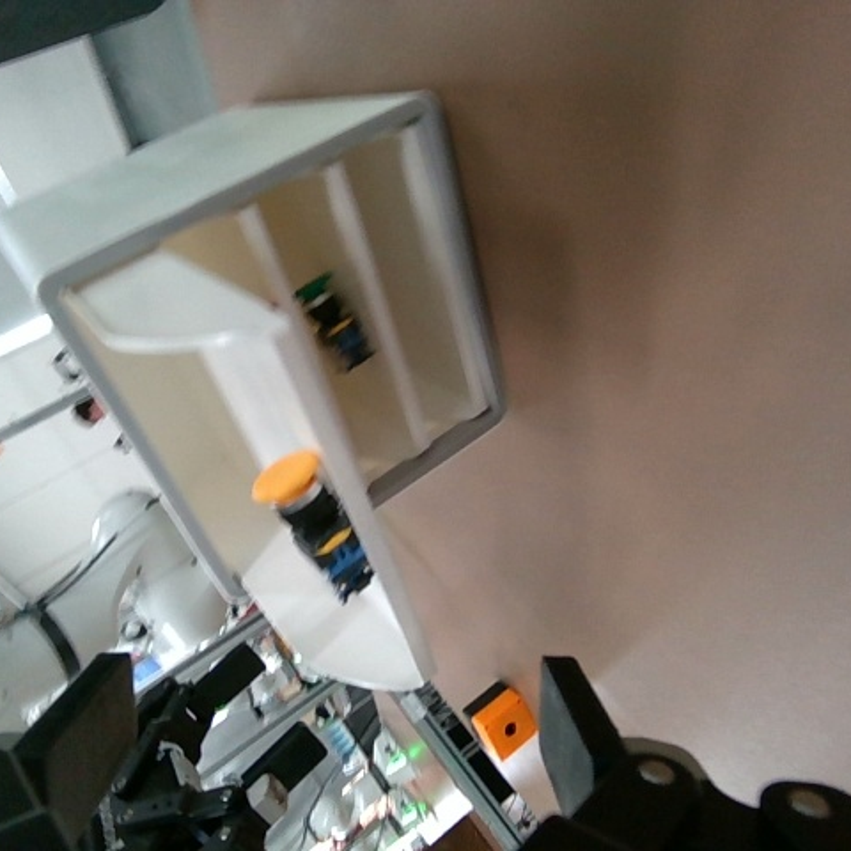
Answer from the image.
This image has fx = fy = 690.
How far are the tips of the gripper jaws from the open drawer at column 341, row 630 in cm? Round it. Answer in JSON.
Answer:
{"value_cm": 37}
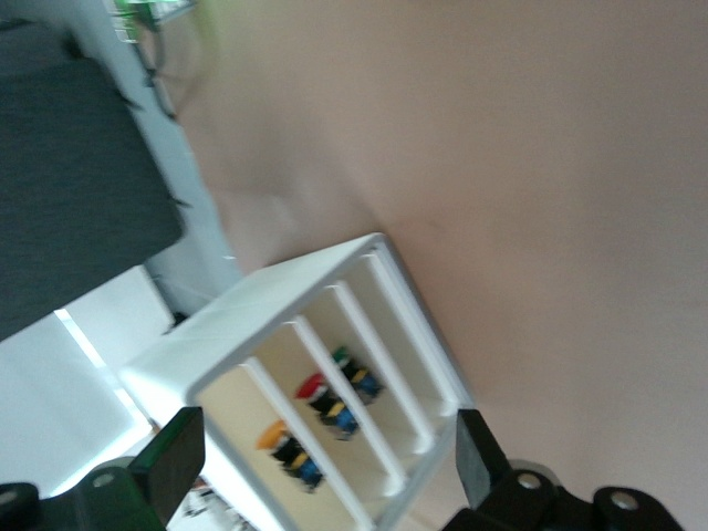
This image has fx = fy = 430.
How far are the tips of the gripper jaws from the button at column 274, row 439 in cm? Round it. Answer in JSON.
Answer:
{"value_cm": 32}
